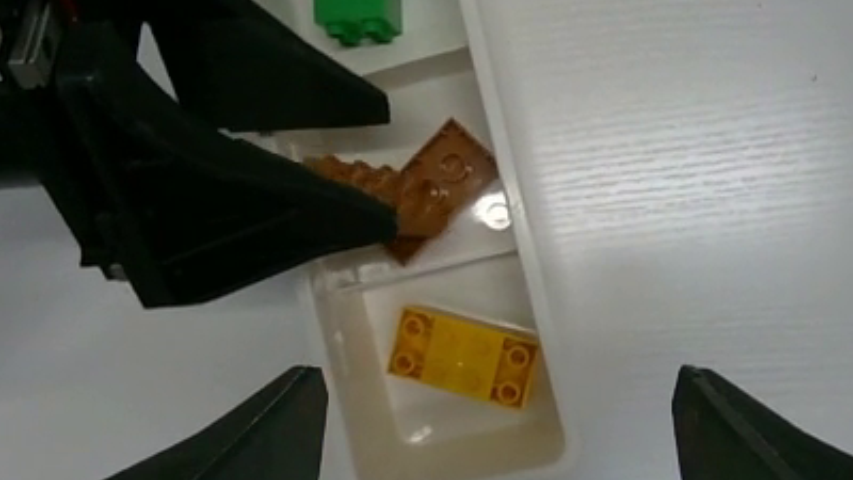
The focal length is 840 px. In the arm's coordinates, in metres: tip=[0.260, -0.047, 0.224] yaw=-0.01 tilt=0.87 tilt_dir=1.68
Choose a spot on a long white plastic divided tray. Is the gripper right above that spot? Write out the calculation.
Long white plastic divided tray: pixel (421, 440)
Where the gripper would land: (574, 309)
Error right in the picture ≈ -0.071 m
Error up in the picture ≈ -0.062 m
Picture right, in the arm's axes = (cos(yaw), sin(yaw)) = (cos(-0.01), sin(-0.01)) = (1.000, -0.010)
Picture up, in the arm's axes = (-sin(yaw), cos(yaw)) = (0.010, 1.000)
Move = error right × picture right + error up × picture up = -0.071 × (1.000, -0.010) + (-0.062) × (0.010, 1.000) = (-0.072, -0.061) m
Goal = tip + move = (0.260, -0.047) + (-0.072, -0.061) = (0.188, -0.108) m
Distance to move = √((-0.072)² + (-0.061)²) = 0.094 m
Lined up (within 0.02 m)? 0.094 ≥ 0.02, so no
